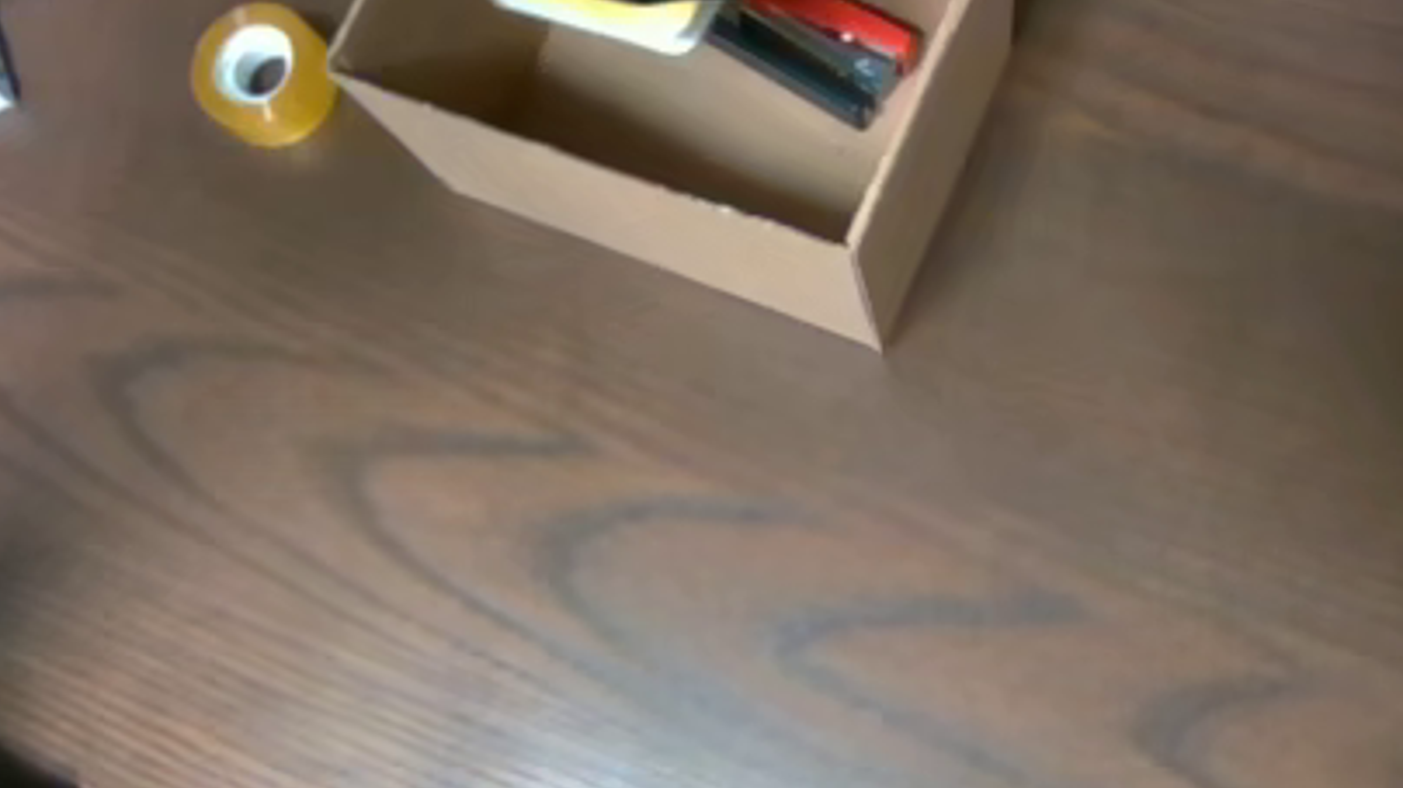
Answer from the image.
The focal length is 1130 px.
For my lab report, what is the width of the tape roll at (262, 81)?
A: 20.3 centimeters
B: 5.8 centimeters
C: 10.9 centimeters
Answer:
B
